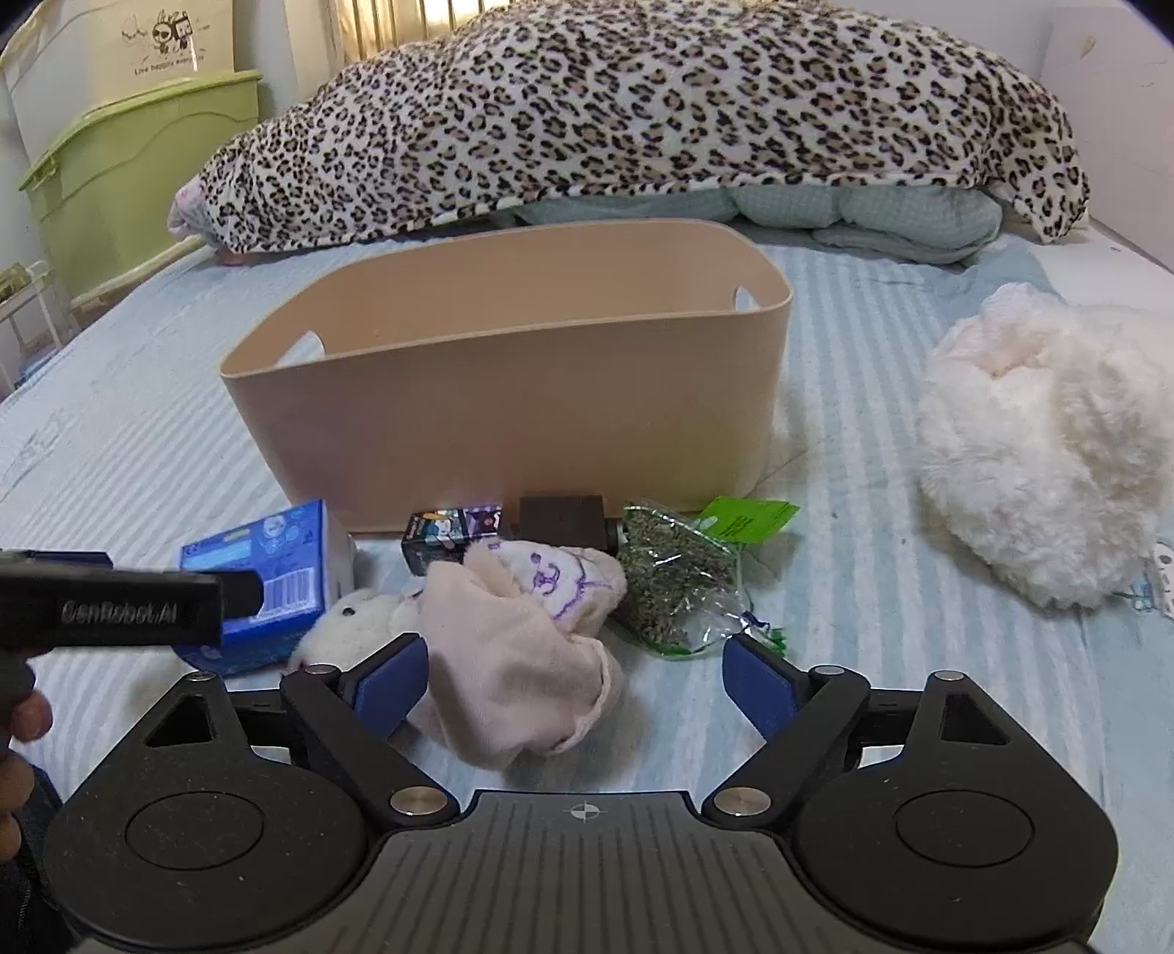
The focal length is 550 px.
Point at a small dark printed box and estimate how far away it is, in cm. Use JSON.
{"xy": [452, 536], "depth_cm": 25.7}
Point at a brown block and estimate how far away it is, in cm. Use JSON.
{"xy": [562, 522], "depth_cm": 25.2}
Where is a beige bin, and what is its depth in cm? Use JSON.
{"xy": [507, 412], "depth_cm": 23.3}
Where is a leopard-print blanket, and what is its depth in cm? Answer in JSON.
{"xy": [646, 111], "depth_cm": 53.1}
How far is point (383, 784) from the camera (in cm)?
6.1
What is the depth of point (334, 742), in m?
0.069
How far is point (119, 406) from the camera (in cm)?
46.8
